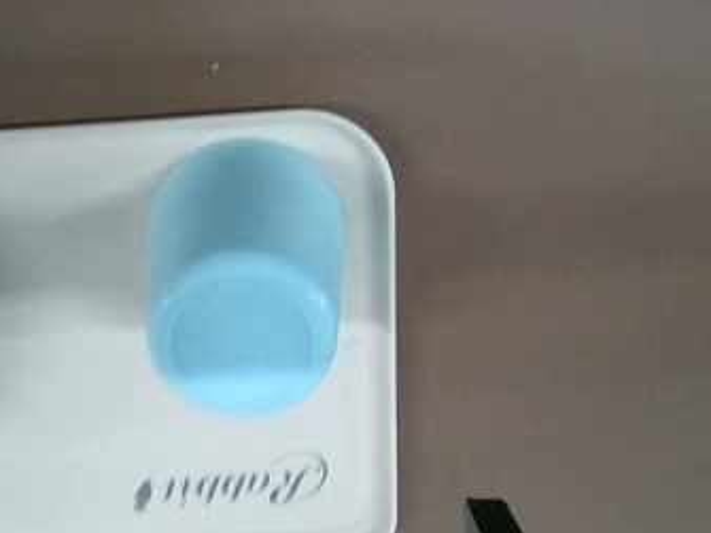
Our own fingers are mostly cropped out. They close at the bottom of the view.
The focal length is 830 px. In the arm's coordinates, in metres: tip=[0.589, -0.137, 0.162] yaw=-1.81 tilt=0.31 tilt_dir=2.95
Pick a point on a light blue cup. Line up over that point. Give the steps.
Light blue cup: at (249, 217)
Going straight down, the gripper lands at: (233, 337)
Offset right in the picture ≈ 0.004 m
Offset up in the picture ≈ 0.025 m
Picture right, in the arm's axes = (cos(yaw), sin(yaw)) = (cos(-1.81), sin(-1.81)) = (-0.237, -0.972)
Picture up, in the arm's axes = (-sin(yaw), cos(yaw)) = (0.972, -0.237)
Move = offset right * picture right + offset up * picture up = 0.004 * (-0.237, -0.972) + 0.025 * (0.972, -0.237) = (0.023, -0.010) m
New position = tip + move = (0.589, -0.137) + (0.023, -0.010) = (0.612, -0.147) m
Length of the move = sqrt(0.023^2 + (-0.010)^2) = 0.025 m
Lined up to begin with (within 0.02 m)? 0.025 >= 0.02, so no
